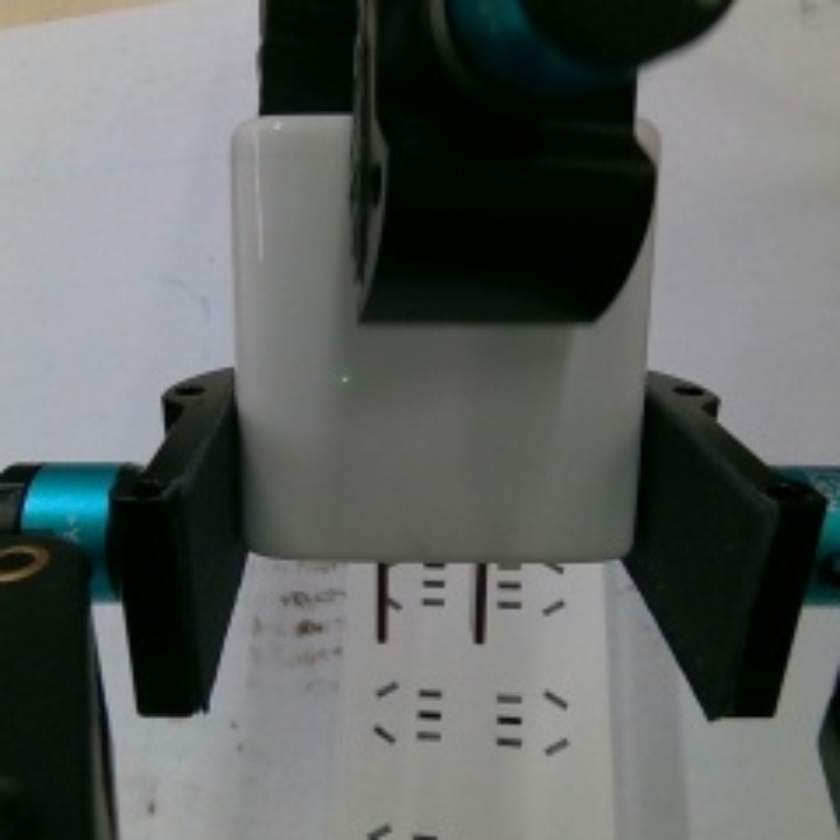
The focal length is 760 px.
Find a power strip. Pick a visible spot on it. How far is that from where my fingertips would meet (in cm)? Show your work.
Where the fingertips would meet: at (428, 470), depth ≈ 11.4 cm
Power strip: at (474, 698), depth ≈ 24.3 cm
Forward = object depth − fingertip depth = 24.3 − 11.4 = 12.9 cm
Right of the fingertips ≈ 2.6 cm
Down from the fingertips ≈ 8.1 cm
Distance = √(forward² + right² + down²) = √(12.9² + 2.6² + 8.1²) = 15.5 cm
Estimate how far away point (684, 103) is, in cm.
34.2
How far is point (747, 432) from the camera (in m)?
0.283
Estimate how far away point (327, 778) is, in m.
0.270
